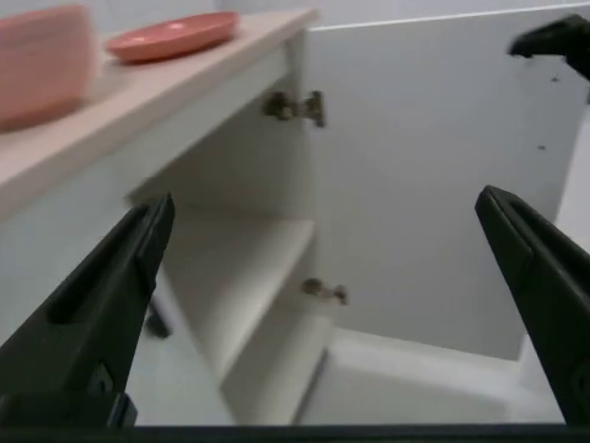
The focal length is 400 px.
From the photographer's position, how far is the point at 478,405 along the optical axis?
2.819ft

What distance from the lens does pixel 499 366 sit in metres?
0.93

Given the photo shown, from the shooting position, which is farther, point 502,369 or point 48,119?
point 502,369

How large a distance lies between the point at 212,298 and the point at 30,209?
435 mm

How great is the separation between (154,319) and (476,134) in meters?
0.53

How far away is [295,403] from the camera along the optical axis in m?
0.81

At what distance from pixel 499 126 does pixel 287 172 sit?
359 millimetres

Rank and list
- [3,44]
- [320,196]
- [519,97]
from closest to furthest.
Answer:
[3,44] → [519,97] → [320,196]

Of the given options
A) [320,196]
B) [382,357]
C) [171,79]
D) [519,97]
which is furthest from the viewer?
[382,357]

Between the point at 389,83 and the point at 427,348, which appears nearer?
the point at 389,83

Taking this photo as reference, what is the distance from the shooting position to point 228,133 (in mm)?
747

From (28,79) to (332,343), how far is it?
86.9cm

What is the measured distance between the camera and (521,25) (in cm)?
52.5

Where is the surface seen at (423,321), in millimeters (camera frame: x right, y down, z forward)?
(278, 217, 863)

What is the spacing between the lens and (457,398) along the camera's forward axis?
87.9 cm

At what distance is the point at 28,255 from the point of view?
0.30 m

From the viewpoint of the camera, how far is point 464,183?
2.189ft

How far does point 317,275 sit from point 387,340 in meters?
0.30

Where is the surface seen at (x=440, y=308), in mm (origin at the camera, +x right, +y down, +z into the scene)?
(302, 180, 829)

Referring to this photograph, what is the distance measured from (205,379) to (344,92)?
1.525 feet

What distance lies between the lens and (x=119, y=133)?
13.79 inches

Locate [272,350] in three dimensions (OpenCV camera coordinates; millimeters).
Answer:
(-52, 294, 918)

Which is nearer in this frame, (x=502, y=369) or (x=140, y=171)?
(x=140, y=171)
